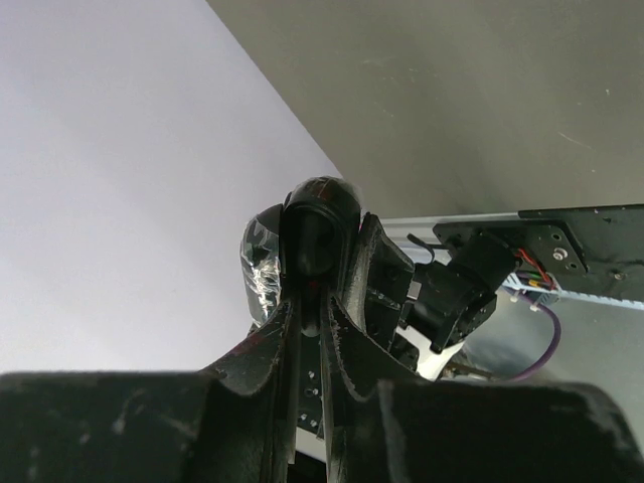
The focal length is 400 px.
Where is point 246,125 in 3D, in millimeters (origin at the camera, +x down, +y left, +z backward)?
(-199, 126, -656)

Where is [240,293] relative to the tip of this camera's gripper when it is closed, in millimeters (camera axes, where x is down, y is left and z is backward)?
(62, 133, -521)

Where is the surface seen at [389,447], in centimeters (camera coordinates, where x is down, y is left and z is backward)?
(1.6, -0.5, -3.1)

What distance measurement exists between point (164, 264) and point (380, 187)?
1.179 feet

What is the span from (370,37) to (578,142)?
8.58 inches

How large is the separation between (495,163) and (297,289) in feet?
1.089

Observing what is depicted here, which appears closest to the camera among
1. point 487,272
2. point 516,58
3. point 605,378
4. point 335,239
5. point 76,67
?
point 335,239

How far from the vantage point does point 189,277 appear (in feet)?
2.089

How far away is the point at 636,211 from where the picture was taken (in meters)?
0.320

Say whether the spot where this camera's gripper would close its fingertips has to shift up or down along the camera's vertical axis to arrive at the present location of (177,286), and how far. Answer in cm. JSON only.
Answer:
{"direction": "down", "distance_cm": 4.6}

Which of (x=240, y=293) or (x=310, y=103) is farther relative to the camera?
(x=240, y=293)

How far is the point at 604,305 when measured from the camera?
0.422 m

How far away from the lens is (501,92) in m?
0.333

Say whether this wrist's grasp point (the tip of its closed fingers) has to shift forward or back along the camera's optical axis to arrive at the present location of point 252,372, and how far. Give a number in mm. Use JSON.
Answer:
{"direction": "back", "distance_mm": 75}

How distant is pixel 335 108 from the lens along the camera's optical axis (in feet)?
1.767

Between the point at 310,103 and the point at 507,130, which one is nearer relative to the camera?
the point at 507,130

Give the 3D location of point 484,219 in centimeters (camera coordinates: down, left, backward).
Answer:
(-3.0, -19.7, -47.5)

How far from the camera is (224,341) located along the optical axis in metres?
0.662

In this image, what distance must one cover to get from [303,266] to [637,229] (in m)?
0.339

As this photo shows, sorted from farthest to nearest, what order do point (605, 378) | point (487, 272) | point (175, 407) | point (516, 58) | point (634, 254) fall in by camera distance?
point (605, 378) > point (487, 272) > point (634, 254) > point (516, 58) > point (175, 407)

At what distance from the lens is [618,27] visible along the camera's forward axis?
242mm

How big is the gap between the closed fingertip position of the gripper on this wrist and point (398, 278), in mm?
72

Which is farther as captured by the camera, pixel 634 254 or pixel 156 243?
pixel 156 243

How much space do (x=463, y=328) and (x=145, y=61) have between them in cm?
58.6

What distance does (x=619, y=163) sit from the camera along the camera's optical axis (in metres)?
0.302

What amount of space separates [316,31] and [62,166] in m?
0.407

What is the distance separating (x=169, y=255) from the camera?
623 millimetres
